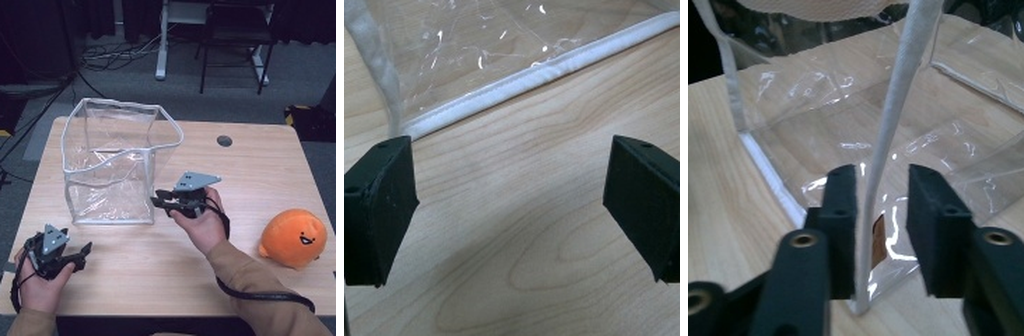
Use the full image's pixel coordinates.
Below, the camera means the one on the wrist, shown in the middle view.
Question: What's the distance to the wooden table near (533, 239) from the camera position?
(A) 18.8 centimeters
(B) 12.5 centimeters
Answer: (B) 12.5 centimeters

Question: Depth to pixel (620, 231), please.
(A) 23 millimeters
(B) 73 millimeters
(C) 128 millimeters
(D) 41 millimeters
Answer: (C) 128 millimeters

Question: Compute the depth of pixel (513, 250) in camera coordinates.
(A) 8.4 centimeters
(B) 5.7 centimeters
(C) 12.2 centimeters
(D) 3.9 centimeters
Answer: (C) 12.2 centimeters

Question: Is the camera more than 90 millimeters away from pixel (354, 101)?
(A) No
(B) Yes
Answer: (B) Yes

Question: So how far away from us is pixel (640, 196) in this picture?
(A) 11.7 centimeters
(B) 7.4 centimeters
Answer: (B) 7.4 centimeters

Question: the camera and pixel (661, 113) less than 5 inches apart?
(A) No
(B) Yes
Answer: (A) No

